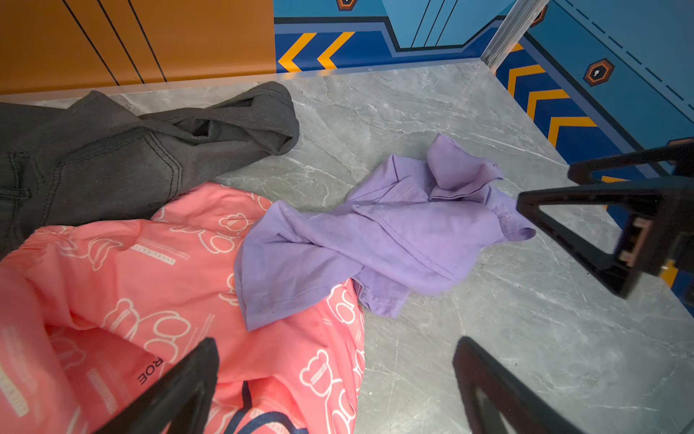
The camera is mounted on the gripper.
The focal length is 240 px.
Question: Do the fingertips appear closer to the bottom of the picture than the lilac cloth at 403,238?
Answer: Yes.

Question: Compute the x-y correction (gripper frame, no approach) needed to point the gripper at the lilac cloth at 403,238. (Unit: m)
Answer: To center the lilac cloth at 403,238 on the tool axis, the gripper moves 0.086 m right and 0.081 m down.

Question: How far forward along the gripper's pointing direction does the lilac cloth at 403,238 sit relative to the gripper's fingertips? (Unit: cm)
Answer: 20.4 cm in the pointing direction.

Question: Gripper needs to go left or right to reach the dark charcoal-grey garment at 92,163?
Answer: Left!

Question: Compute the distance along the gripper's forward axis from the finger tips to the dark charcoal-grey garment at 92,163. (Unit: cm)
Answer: About 20.9 cm, forward only.

